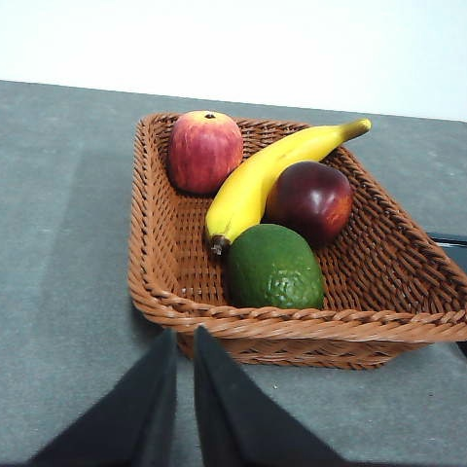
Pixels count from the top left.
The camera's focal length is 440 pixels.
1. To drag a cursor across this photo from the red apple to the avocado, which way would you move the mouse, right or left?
right
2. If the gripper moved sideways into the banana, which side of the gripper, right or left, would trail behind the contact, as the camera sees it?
left
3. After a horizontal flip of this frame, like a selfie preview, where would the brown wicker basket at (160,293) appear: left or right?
right
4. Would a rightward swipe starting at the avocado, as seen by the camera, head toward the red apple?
no
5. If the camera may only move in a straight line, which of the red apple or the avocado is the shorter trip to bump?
the avocado
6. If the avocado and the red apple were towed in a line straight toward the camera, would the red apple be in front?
no
